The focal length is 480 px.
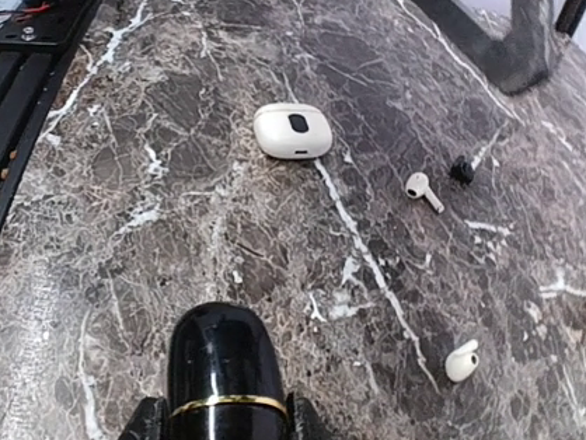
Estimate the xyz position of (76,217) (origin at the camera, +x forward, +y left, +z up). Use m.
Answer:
(0.257, 0.124, 0.000)

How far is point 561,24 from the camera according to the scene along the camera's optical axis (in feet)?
2.318

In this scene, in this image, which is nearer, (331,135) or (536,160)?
(331,135)

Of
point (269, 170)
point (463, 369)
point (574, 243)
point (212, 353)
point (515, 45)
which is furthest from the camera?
point (574, 243)

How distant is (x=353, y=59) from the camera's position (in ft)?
1.442

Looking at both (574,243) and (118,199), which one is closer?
(118,199)

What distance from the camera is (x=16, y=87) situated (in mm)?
315

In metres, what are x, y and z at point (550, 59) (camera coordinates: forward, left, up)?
(0.102, -0.064, 0.037)

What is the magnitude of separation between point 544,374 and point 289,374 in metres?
0.159

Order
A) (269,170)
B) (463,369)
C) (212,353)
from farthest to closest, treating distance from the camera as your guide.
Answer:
(269,170) → (463,369) → (212,353)

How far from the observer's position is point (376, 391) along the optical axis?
23.2 centimetres

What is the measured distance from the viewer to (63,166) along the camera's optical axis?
279 mm

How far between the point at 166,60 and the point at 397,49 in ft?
0.799

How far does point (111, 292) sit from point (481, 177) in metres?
0.286

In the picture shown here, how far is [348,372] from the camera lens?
237 mm

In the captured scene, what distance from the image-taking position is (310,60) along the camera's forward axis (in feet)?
1.383

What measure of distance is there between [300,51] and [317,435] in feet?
1.319

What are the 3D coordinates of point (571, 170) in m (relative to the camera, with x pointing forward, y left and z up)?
(0.407, -0.267, 0.041)

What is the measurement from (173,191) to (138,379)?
0.121 metres

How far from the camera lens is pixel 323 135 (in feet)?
1.057

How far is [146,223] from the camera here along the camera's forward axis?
0.266m

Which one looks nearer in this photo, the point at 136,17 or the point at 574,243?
the point at 574,243
